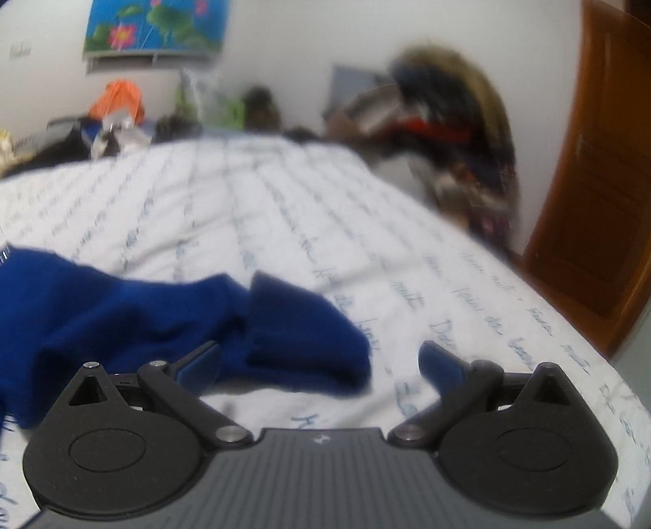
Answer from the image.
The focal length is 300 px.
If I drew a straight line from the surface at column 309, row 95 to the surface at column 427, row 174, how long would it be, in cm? Roughly 141.2 cm in a straight line.
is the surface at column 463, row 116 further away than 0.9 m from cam Yes
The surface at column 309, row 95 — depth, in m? Depth: 2.256 m.
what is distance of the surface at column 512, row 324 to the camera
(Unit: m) Around 0.244 m.
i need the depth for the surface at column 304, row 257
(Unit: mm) It's 296 mm away.
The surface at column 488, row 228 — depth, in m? It's 1.514 m away.
